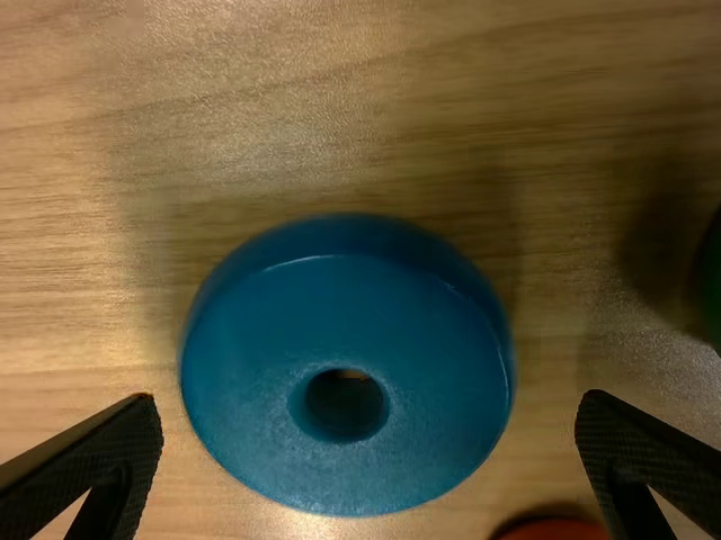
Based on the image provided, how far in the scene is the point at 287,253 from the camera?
72 mm

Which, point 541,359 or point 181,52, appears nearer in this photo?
point 181,52

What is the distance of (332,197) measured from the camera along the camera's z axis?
0.084 m

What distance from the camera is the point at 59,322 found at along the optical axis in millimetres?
97

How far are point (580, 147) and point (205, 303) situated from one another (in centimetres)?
7.3

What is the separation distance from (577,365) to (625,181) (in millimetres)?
42

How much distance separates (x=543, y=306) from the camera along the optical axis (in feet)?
0.303

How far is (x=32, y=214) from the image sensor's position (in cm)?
8.7

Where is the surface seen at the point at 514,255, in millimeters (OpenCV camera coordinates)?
(30, -2, 88)

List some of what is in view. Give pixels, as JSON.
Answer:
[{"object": "dark blue ring", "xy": [347, 372]}]

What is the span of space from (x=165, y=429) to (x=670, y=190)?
0.124 m

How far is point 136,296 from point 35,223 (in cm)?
2.4

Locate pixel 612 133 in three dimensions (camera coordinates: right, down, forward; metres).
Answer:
(0.044, -0.024, 0.078)

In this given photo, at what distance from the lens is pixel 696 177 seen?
0.080 metres

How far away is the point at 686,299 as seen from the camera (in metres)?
0.091

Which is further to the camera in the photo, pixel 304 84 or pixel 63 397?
pixel 63 397

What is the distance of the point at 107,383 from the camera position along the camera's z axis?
0.104 meters
